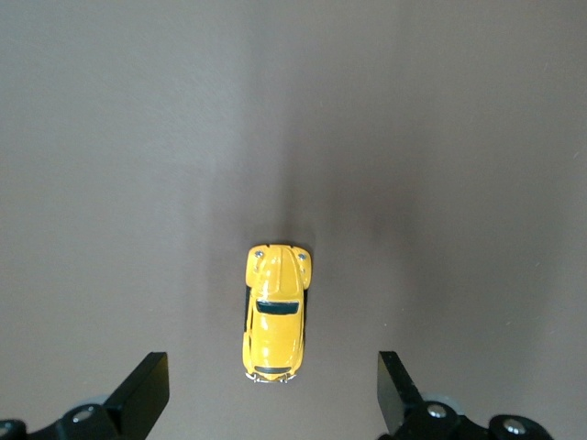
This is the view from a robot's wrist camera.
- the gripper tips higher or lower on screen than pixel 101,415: higher
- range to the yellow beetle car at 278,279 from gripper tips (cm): 8.5
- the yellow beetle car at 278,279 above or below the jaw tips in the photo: above
